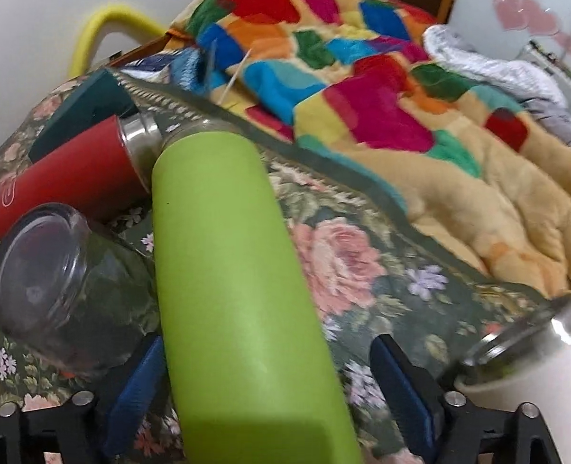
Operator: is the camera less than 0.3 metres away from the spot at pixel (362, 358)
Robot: Yep
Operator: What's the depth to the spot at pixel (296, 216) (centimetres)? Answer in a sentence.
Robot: The depth of the spot at pixel (296, 216) is 19.5 centimetres.
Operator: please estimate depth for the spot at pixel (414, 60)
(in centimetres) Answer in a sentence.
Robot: From the viewpoint of this photo, the spot at pixel (414, 60) is 51.2 centimetres away.
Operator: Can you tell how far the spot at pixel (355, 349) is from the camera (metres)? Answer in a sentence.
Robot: Seen from the camera, the spot at pixel (355, 349) lies at a depth of 0.155 metres.
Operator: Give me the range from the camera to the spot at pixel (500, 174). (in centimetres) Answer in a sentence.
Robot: Measured from the camera, the spot at pixel (500, 174) is 36.7 centimetres away.
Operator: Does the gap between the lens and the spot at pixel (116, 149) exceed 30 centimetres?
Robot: Nope
